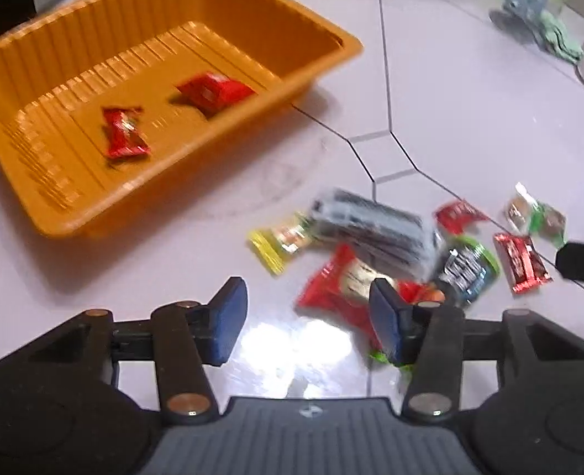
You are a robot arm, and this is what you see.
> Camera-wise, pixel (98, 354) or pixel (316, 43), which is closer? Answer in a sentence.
It looks like pixel (98, 354) is nearer.
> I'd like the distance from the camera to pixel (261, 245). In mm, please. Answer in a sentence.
I'd say 272 mm.
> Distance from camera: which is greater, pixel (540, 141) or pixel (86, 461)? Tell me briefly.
pixel (540, 141)
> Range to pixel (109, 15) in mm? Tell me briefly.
312 mm.
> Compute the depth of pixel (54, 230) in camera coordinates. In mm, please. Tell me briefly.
Close to 186 mm.
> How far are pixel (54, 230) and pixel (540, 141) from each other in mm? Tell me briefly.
Best guess: 458 mm.
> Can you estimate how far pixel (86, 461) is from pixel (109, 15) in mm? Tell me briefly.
~378 mm
